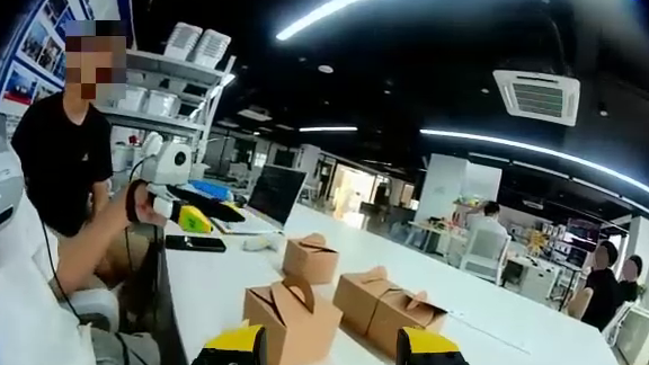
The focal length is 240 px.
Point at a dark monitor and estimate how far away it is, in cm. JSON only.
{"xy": [276, 189], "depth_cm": 98.6}
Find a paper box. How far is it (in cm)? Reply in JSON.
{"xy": [358, 291], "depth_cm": 39.9}
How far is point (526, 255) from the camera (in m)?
2.57
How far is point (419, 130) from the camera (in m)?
4.20
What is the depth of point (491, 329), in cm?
46.1
